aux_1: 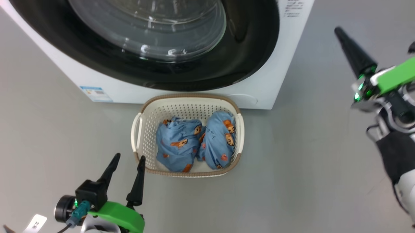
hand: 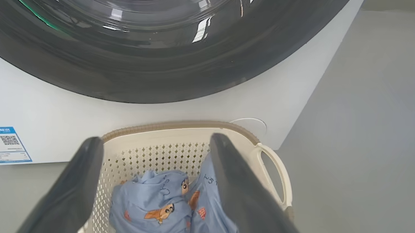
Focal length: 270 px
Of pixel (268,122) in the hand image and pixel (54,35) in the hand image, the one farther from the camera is pixel (268,122) in the hand image.
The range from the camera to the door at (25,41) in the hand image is 271mm.
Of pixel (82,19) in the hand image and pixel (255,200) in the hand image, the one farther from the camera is pixel (82,19) in the hand image.
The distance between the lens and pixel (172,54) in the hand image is 325mm.
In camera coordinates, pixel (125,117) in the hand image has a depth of 430mm.
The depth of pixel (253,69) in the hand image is 350mm.
